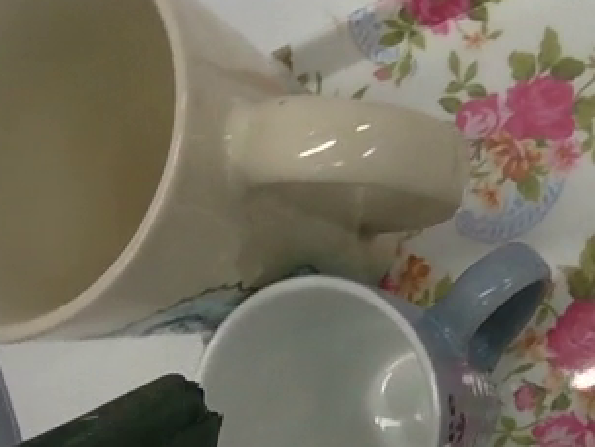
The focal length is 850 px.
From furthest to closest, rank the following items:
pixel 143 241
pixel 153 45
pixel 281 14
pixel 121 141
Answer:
pixel 281 14, pixel 121 141, pixel 153 45, pixel 143 241

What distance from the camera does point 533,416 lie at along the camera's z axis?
26.6 cm

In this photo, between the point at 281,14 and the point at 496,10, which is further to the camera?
the point at 281,14

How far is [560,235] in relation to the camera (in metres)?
0.27

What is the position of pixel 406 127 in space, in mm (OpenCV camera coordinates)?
(23, -20, 179)

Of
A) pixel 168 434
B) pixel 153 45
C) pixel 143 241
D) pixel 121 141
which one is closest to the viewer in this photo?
pixel 168 434

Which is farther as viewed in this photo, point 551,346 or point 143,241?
point 551,346

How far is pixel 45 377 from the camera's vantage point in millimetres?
369

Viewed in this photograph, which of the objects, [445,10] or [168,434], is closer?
[168,434]

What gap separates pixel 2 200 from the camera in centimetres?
23.9

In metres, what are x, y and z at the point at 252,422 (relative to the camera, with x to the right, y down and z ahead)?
(-0.011, 0.053, 0.229)

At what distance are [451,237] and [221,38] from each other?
12.3 cm

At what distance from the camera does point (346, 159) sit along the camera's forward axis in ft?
0.58

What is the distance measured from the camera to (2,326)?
7.53 inches

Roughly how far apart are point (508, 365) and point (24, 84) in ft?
0.54

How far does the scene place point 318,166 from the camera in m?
0.18

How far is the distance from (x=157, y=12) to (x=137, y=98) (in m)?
0.05

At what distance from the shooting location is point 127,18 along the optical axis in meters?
0.21

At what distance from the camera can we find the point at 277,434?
9.32 inches

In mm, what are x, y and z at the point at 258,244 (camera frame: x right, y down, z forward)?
(-8, 5, 211)

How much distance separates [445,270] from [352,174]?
0.12 meters

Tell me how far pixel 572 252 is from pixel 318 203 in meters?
0.10

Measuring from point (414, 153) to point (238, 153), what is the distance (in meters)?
0.04
